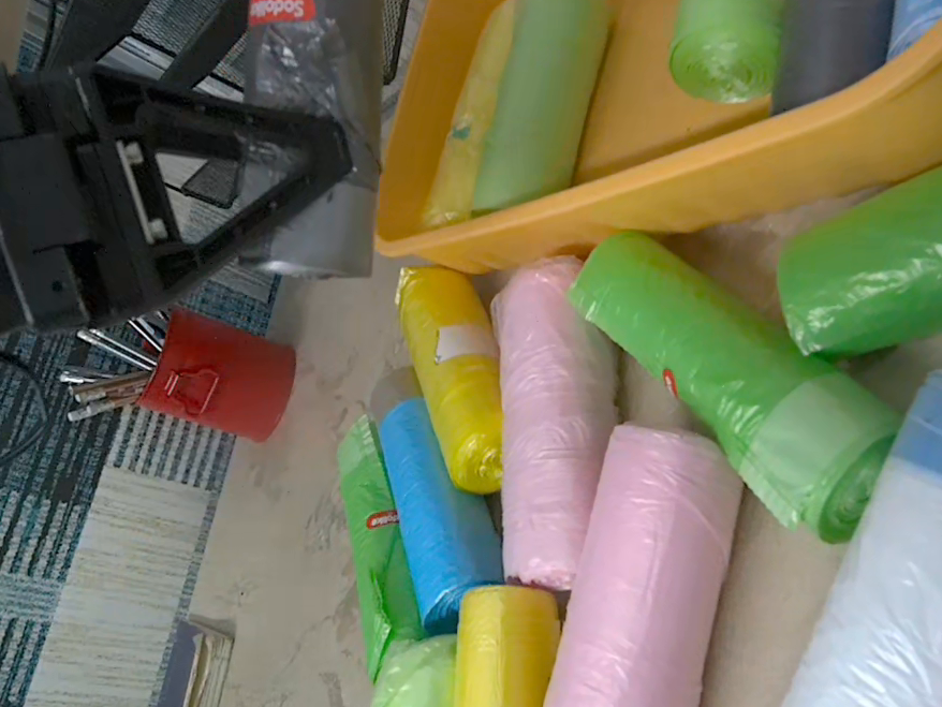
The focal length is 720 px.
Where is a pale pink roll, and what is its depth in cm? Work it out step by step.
Location: (555, 352)
Edges: (551, 259), (565, 589)
Span in the image = √((565 - 551)² + (589 - 259)²) = 330 px
True span ≈ 13.9 cm
Distance = focal length × true span / span in the image = 720 × 13.9 / 330 = 30.3 cm
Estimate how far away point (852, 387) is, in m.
0.226
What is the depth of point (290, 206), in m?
0.240
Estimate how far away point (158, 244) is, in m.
0.218
